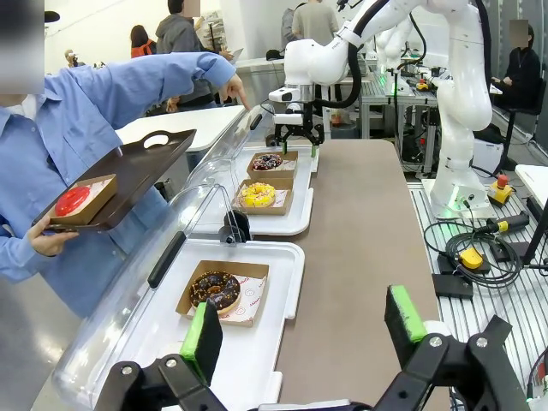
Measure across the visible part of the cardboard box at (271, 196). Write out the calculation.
Physical size ~ 14.3 cm
Edges: (236, 195), (292, 197)
Size in pixels = sqrt((292 - 236)**2 + (197 - 195)**2) = 56 px
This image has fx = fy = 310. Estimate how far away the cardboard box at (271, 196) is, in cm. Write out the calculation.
Depth = focal length * physical size / size in pixels = 310 * 14.3 / 56 = 79.2 cm
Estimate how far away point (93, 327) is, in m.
0.327
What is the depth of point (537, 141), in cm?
266.9
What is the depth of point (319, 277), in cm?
57.1
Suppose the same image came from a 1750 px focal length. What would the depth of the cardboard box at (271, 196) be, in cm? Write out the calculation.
Depth = focal length * physical size / size in pixels = 1750 * 14.3 / 56 = 446.9 cm
